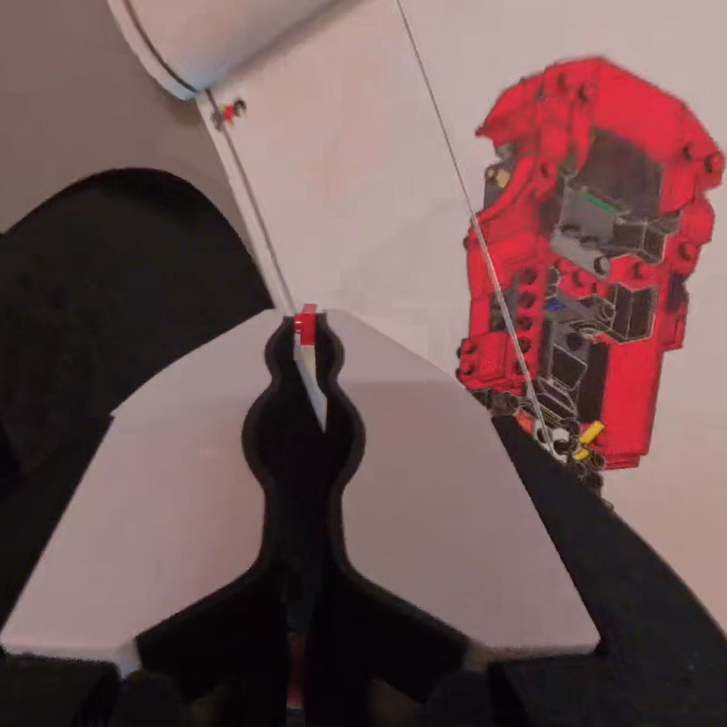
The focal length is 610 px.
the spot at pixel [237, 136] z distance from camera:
15 cm
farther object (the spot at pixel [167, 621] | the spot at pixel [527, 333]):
the spot at pixel [527, 333]
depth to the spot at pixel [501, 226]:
13 cm
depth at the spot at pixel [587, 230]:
12 cm
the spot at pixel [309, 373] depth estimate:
16 cm
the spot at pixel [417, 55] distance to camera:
13 cm
